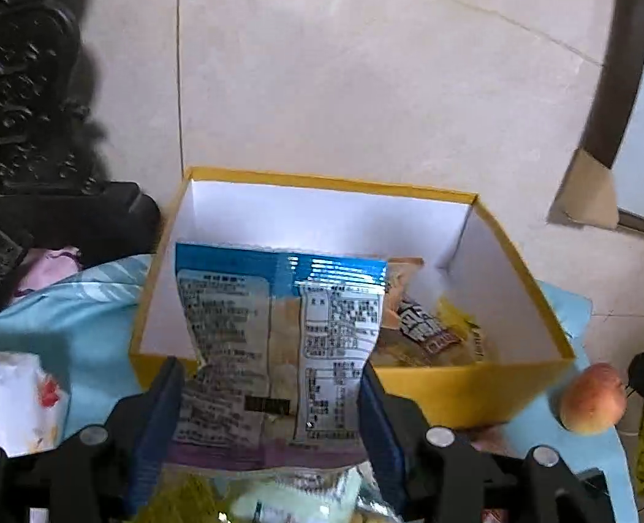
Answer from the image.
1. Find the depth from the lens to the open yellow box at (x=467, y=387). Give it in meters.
about 0.235 m
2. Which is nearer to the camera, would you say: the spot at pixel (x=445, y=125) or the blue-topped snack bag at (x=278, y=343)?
the blue-topped snack bag at (x=278, y=343)
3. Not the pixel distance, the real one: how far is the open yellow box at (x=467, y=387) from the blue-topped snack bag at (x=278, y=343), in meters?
about 0.177 m
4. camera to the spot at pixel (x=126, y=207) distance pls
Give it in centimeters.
about 32.2 cm
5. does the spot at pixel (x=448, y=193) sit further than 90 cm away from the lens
no
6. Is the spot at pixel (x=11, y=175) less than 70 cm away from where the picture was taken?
yes
